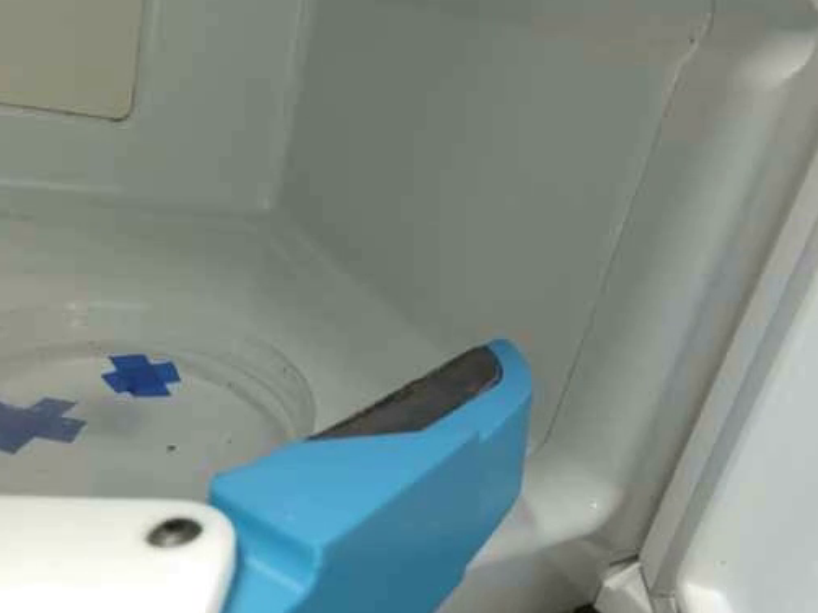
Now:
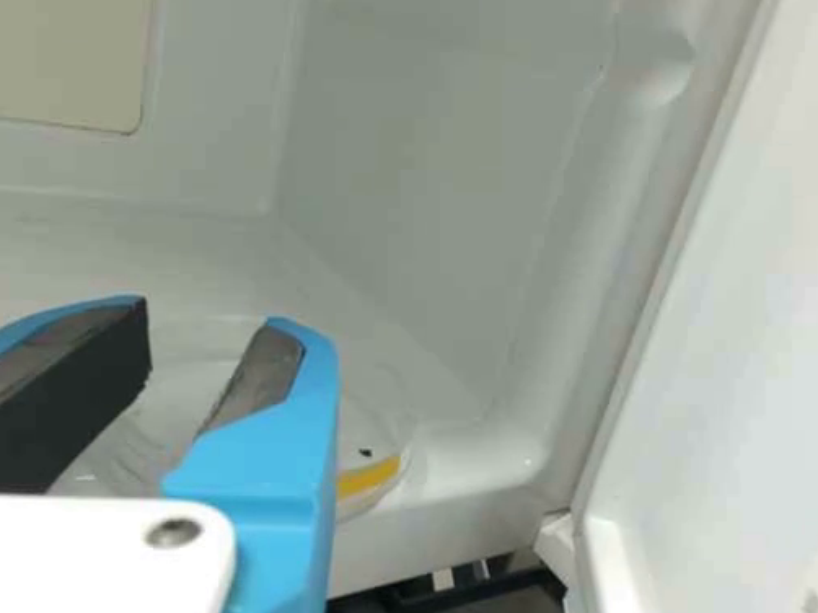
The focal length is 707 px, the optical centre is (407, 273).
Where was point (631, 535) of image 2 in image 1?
[745, 610]
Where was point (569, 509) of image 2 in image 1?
[638, 558]
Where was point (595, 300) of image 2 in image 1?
[683, 317]
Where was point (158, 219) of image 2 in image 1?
[151, 216]
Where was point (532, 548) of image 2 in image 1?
[591, 606]
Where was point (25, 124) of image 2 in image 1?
[1, 108]
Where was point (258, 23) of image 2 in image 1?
[263, 0]
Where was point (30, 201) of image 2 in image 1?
[6, 194]
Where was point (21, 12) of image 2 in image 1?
out of view
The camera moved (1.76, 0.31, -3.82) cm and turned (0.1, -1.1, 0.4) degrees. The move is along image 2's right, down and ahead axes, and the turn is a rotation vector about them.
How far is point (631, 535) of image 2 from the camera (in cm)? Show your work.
Same point in image 1: (745, 610)
Lens distortion: small
Corrected for the turn = (745, 610) rotated by (-0.1, 1.1, -0.4) degrees = (765, 612)
Parallax in x = 765 − 631 = 134 px
Pixels from centre = 765 − 407 = 358 px
Depth = (focal length × move right − pixels from centre × move ahead) ÷ parallax = (707 × 1.76 − 358 × (-3.82)) ÷ 134 = (1244.32 − (-1367.56)) ÷ 134 = 2611.88 ÷ 134 = 19.5 cm
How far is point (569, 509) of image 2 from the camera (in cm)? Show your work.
Same point in image 1: (638, 558)
Lens distortion: small
Corrected for the turn = (638, 558) rotated by (-0.1, 1.1, -0.4) degrees = (655, 560)
Parallax in x = 655 − 569 = 86 px
Pixels from centre = 655 − 407 = 248 px
Depth = (focal length × move right − pixels from centre × move ahead) ÷ parallax = (707 × 1.76 − 248 × (-3.82)) ÷ 86 = (1244.32 − (-947.36)) ÷ 86 = 2191.68 ÷ 86 = 25.5 cm
